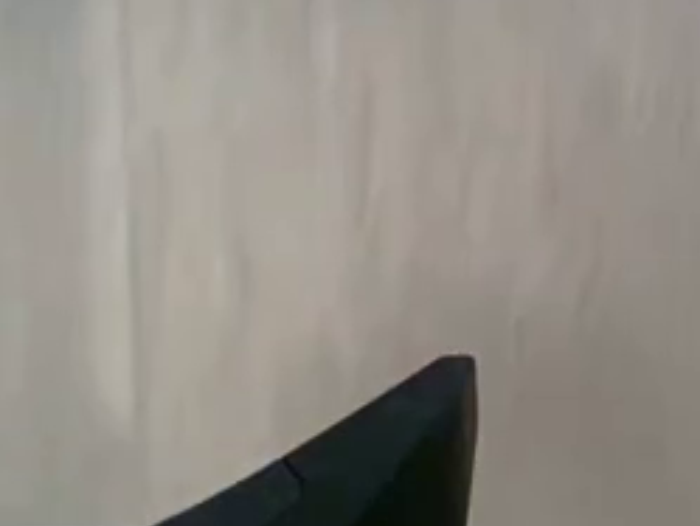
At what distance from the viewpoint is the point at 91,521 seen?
235mm

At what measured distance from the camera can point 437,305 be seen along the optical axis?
23.0 centimetres

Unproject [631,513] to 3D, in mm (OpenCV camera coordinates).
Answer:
(70, 63, 222)

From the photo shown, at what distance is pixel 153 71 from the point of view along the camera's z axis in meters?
0.241

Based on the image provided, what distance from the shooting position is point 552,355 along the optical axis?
0.226m

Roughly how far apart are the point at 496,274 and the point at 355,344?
0.128ft

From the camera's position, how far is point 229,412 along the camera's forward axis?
0.765 feet

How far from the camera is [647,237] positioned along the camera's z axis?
0.741ft

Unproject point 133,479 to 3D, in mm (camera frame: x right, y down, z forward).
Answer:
(-50, 52, 234)

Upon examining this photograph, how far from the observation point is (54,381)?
0.780ft

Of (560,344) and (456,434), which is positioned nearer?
(456,434)

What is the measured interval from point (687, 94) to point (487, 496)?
11.6 centimetres

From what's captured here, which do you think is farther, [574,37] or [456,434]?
[574,37]

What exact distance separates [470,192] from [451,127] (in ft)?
0.057

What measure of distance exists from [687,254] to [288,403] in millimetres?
107

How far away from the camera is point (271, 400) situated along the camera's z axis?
233mm

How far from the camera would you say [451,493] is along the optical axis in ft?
0.292

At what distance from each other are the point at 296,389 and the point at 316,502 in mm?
165

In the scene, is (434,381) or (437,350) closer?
(434,381)

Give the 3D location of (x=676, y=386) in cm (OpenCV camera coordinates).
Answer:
(8.3, 3.2, 22.3)
